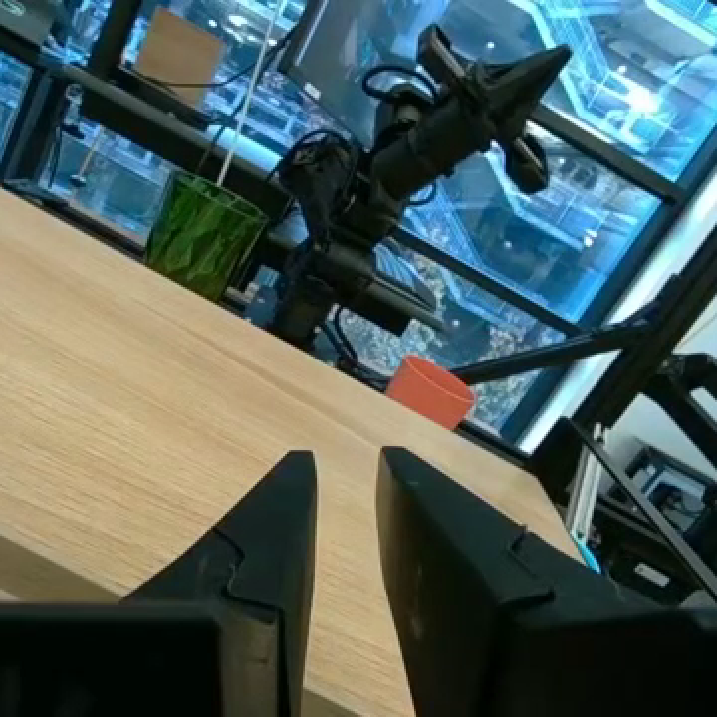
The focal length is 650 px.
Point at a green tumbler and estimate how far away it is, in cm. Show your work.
Pixel: (210, 226)
Edge pixels: (160, 213), (244, 259)
Apparent size = sqrt((244 - 160)^2 + (259 - 213)^2) = 96 px
Real size: about 8.9 cm
Depth = focal length * real size / apparent size = 650 * 8.9 / 96 = 60.3 cm
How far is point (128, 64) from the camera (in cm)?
119.2
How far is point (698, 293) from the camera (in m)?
0.728
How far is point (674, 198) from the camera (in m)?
3.179
